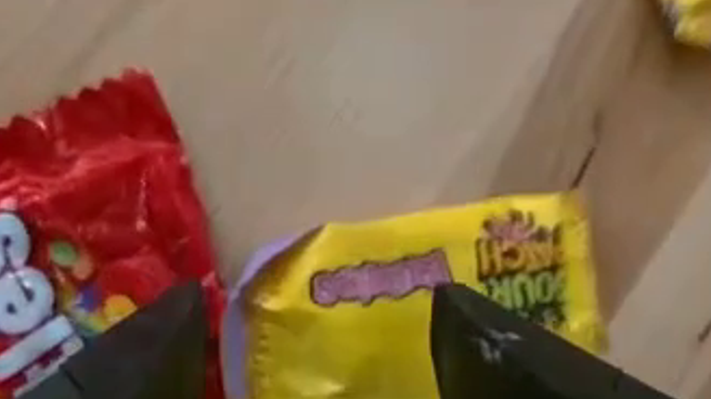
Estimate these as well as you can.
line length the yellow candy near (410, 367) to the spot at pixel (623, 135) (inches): 2.7
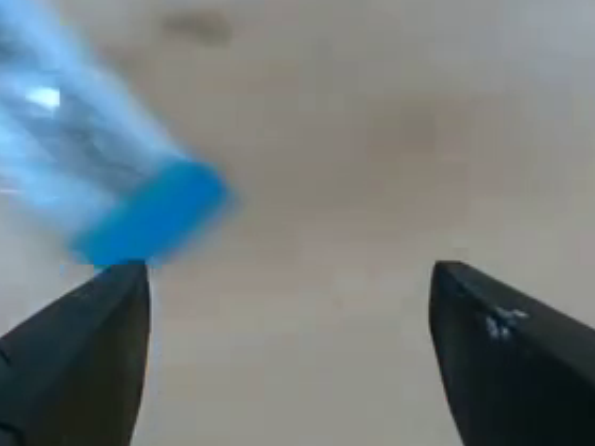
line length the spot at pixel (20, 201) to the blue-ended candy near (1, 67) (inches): 1.2
